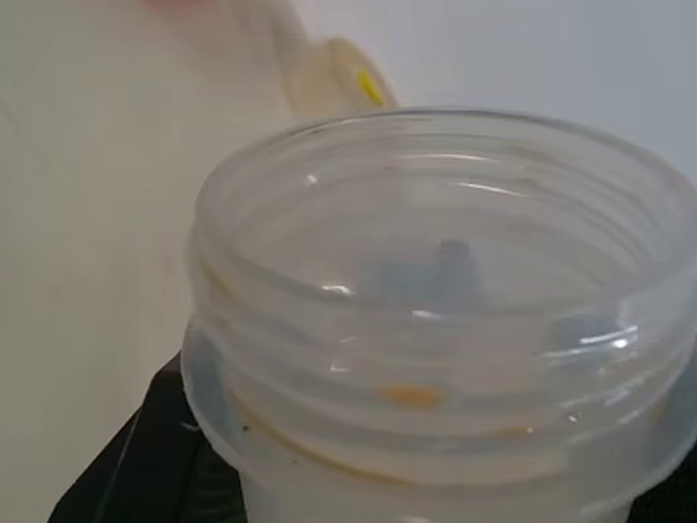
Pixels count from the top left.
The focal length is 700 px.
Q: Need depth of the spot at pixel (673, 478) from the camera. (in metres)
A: Approximately 0.069 metres.
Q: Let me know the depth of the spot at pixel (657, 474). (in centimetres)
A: 6.6 centimetres.
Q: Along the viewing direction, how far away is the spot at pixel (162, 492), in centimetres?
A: It's 6.1 centimetres away.
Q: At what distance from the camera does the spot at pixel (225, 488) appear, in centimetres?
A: About 6.7 centimetres.
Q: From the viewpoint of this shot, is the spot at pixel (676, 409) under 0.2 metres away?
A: yes
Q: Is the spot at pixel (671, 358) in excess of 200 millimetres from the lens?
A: no
